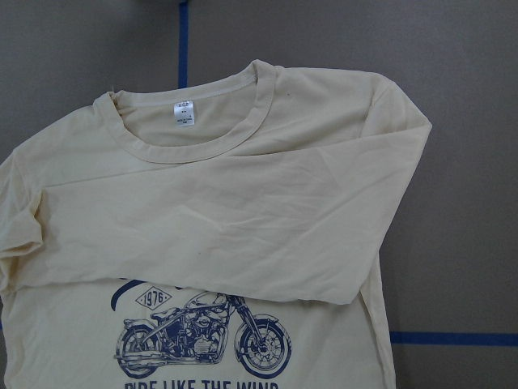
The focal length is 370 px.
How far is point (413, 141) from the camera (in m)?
0.320
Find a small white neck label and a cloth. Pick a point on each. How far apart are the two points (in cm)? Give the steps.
Small white neck label: at (184, 109), depth ≈ 39.1 cm
Cloth: at (197, 251), depth ≈ 36.2 cm
Difference in the image plane ≈ 14.6 cm
Depth difference = 39.1 - 36.2 = 2.9 cm
Distance = sqrt(difference in the image plane^2 + depth difference^2) = sqrt(14.6^2 + 2.9^2) = 14.9 cm
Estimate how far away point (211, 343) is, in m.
0.348
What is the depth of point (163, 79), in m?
0.405
